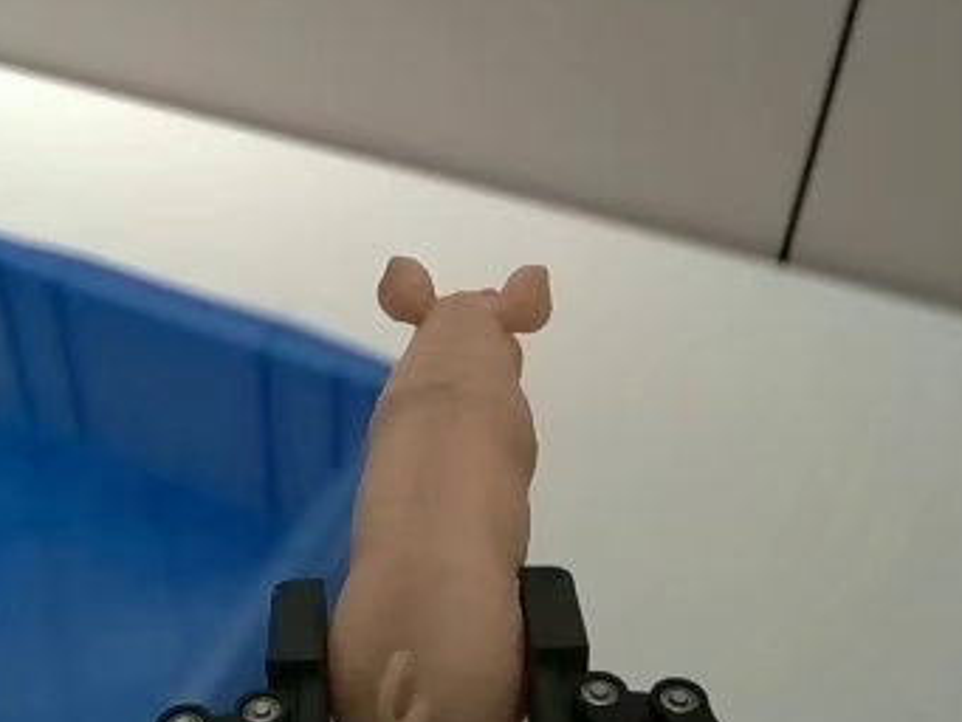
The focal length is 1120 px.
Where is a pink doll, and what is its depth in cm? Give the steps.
Position in the image: (449, 494)
Edges: (353, 532), (528, 545)
Size in the image = √((528 - 353)² + (545 - 532)²) = 175 px
Real size ≈ 2.7 cm
Distance from the camera = focal length × real size / size in the image = 1120 × 2.7 / 175 = 17.3 cm
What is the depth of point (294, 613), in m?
0.162
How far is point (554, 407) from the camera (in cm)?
40.5
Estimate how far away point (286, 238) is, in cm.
49.0
